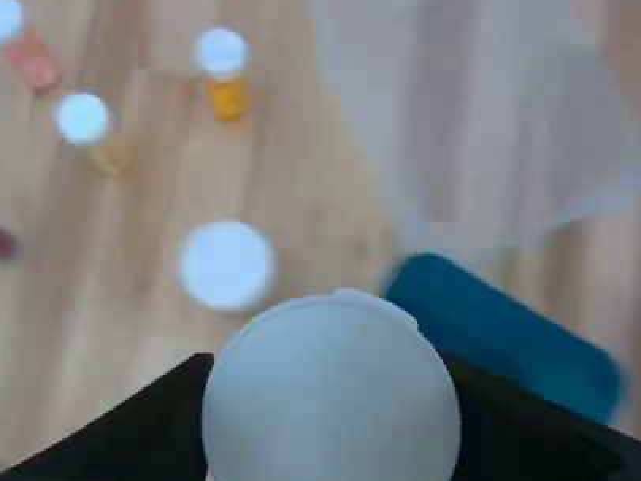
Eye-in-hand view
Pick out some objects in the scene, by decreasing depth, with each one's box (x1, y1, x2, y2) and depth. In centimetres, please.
white round cap: [195, 29, 248, 79], 27.4 cm
small vial with white cap: [195, 29, 249, 121], 27.4 cm
white round cap: [56, 94, 113, 146], 26.8 cm
small vial with white cap: [56, 92, 129, 176], 26.8 cm
white round cap: [179, 221, 278, 313], 25.1 cm

